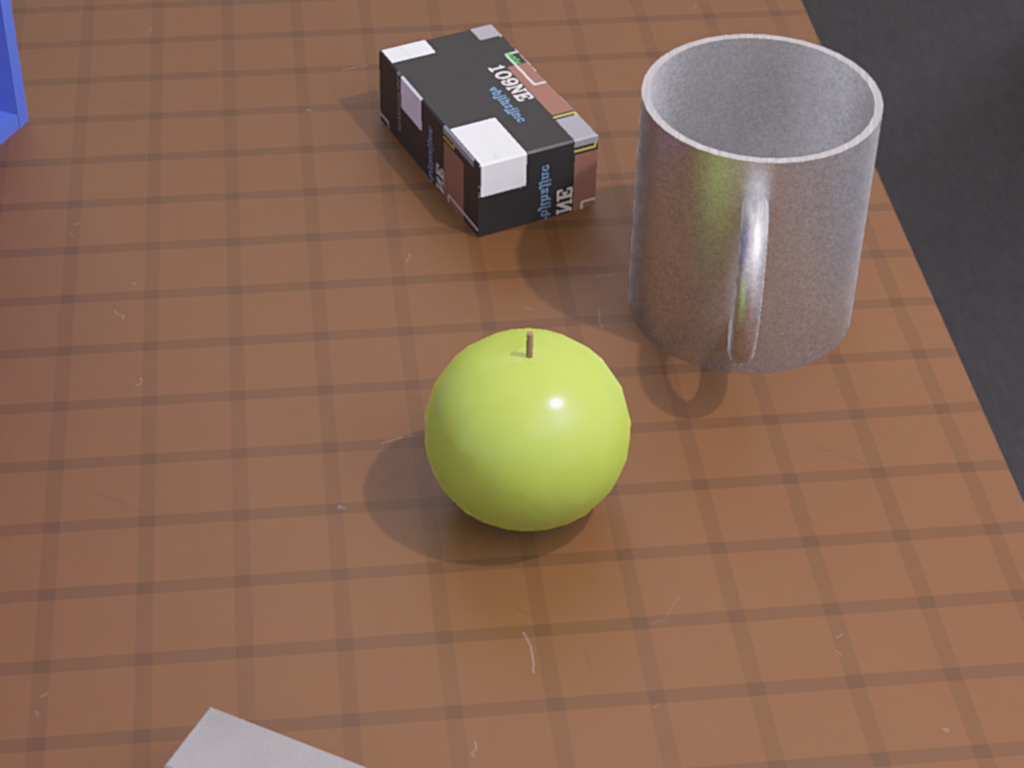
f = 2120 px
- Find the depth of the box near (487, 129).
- 89.8 cm.
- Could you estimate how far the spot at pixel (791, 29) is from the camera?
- 104.0 cm.
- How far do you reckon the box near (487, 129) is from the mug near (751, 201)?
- 16.4 cm.
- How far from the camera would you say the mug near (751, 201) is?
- 77.3 cm.
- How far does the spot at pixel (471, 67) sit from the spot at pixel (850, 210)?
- 21.2 cm.
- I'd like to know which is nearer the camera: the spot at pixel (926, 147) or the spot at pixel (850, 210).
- The spot at pixel (850, 210).
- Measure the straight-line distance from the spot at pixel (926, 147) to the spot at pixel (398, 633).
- 185.0 cm.
